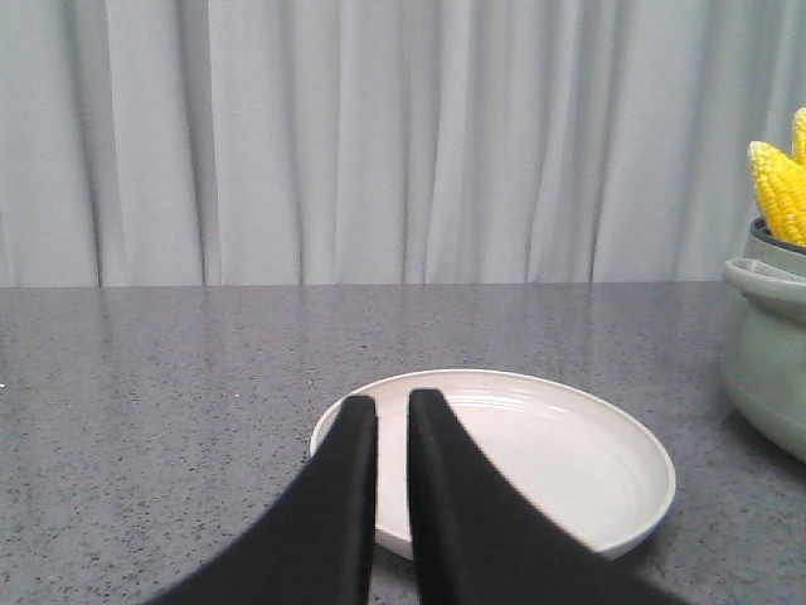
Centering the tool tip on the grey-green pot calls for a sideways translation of 0.23 metres right.
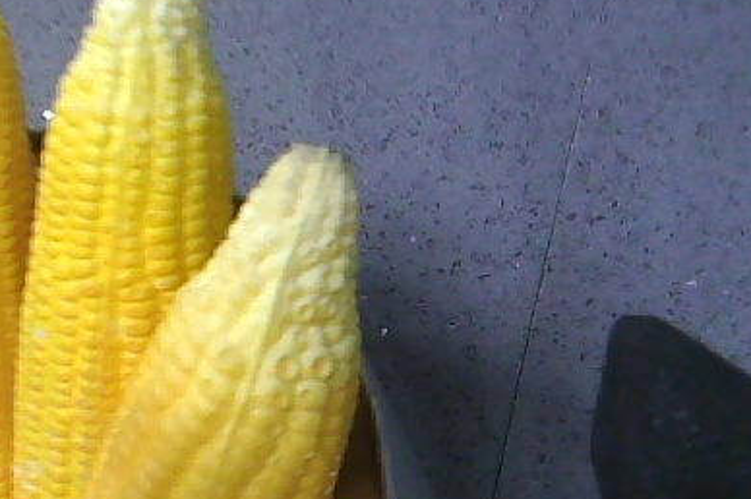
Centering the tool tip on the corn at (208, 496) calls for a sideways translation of 0.01 metres left.
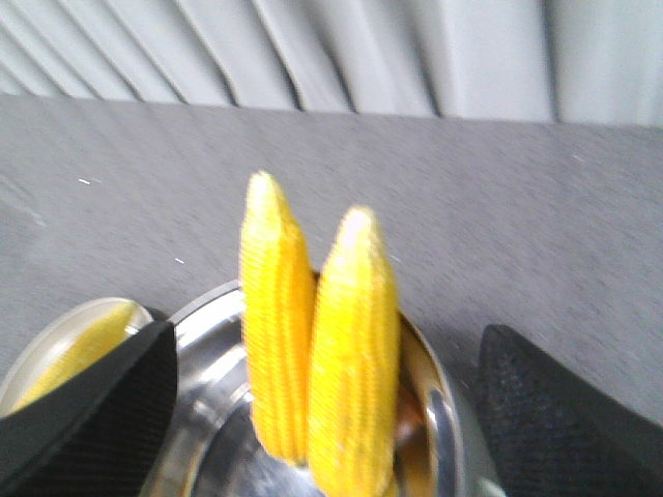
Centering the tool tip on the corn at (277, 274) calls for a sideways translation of 0.03 metres left.
